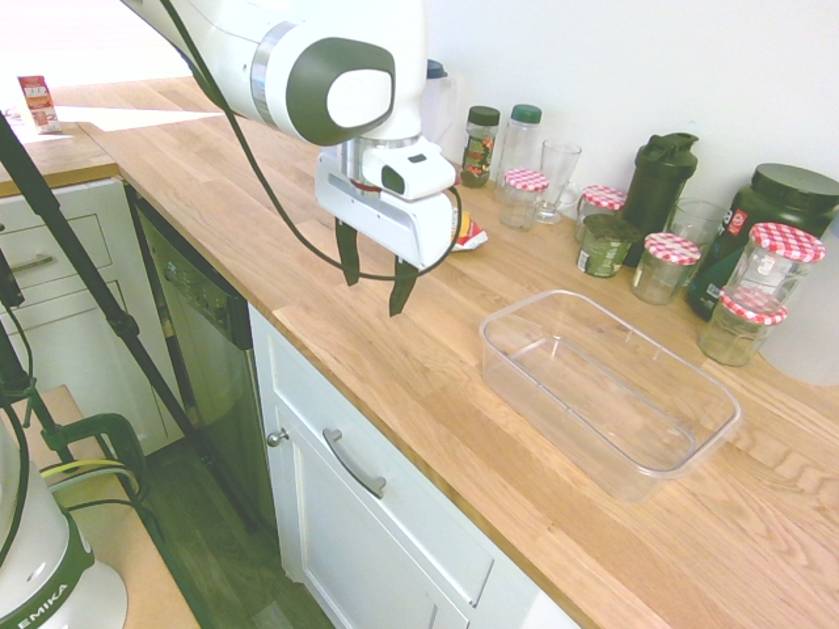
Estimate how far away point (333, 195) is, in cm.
60.9
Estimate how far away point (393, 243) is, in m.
0.56
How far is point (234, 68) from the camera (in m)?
0.43
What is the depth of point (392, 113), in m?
0.46
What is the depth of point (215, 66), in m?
0.44
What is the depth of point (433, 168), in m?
0.51
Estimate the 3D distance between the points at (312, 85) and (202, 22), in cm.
11.9
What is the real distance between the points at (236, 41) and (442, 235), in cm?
25.2
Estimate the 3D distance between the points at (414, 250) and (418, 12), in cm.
21.9
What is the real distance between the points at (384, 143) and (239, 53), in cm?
14.7
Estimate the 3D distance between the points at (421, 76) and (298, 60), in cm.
13.8
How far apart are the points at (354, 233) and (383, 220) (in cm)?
8.9
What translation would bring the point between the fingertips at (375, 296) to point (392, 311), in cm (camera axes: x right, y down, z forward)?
2.4, 1.9, -3.6
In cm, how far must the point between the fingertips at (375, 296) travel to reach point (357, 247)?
6.8
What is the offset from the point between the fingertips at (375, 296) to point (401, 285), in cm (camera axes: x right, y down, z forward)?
3.6, -1.1, -6.7
